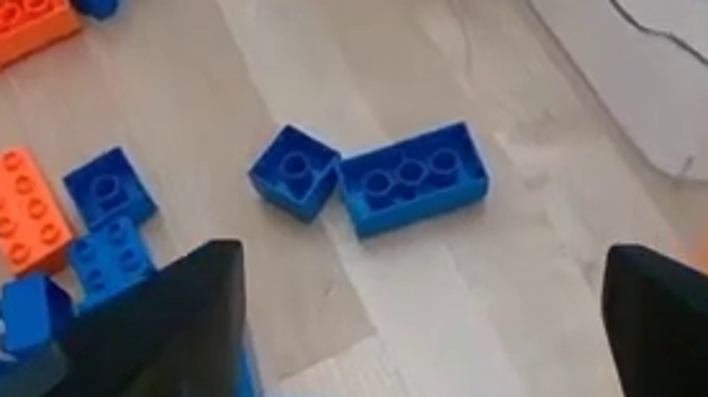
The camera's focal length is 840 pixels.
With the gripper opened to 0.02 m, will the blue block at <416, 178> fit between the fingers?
no
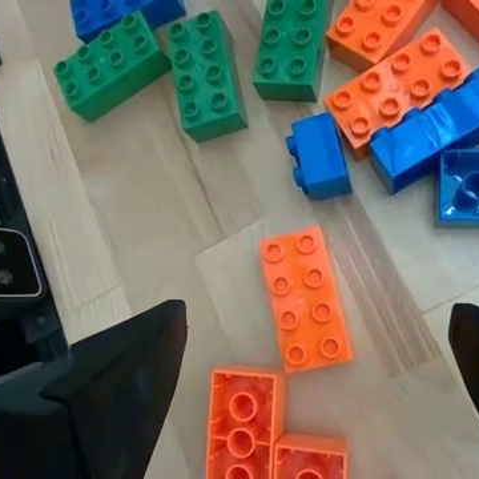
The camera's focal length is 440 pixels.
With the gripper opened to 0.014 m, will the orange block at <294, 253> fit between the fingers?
no
